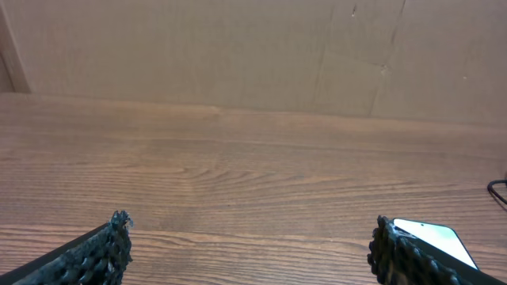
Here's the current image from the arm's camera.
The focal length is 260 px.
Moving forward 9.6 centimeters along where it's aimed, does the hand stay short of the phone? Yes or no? Yes
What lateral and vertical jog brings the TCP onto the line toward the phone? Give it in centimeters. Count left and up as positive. -22.4, -16.5
